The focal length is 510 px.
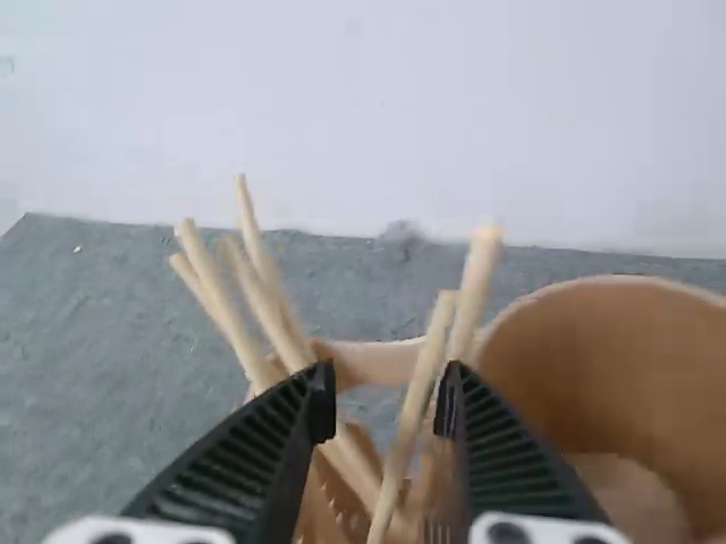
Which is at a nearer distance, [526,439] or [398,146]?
[526,439]

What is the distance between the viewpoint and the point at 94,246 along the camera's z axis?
517 mm

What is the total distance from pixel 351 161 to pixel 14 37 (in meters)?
0.306

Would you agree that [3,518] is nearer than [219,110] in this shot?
Yes

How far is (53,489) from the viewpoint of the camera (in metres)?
0.330

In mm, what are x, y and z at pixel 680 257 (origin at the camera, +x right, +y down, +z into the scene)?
(222, -10, 373)

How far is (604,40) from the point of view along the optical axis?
31.9cm

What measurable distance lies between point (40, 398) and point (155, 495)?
38.1 centimetres

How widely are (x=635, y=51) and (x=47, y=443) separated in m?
0.467

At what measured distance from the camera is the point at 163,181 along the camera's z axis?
20.32 inches

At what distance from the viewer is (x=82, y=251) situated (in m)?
0.515

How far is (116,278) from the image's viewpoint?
473 mm

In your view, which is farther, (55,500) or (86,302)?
(86,302)

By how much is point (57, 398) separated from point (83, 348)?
0.047 m

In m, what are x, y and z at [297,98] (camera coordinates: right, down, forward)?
(-0.060, -0.138, 0.406)

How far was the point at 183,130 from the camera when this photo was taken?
0.462 metres

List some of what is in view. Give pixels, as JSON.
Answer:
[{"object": "paper cup", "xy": [611, 362]}, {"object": "chopstick", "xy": [424, 380]}]

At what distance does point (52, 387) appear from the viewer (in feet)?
1.285
